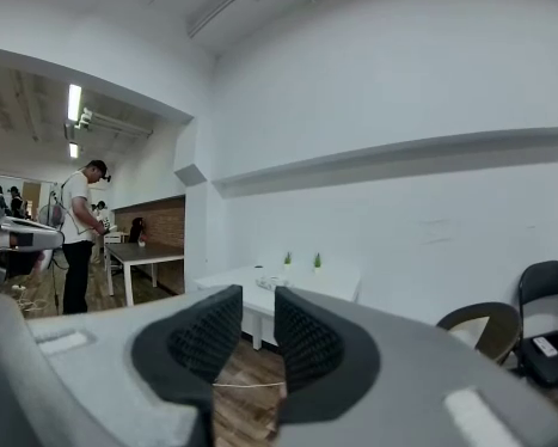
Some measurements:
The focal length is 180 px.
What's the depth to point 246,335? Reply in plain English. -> The camera is 157.6 centimeters from point 246,335.
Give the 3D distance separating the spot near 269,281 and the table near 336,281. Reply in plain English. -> roughly 39.0 centimeters
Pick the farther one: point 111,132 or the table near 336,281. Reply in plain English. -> Point 111,132 is further away.
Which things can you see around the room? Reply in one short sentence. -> I can see tables, two small green plants, chairs, ceiling lights and a person in a cap.
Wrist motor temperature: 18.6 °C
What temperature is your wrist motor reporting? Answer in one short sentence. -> My wrist motor is reporting 18.6 °C.
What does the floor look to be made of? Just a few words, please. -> Wood or wood-look planks
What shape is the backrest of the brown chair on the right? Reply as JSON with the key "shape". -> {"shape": "rounded"}
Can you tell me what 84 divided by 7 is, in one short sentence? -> 84 divided by 7 is 12.
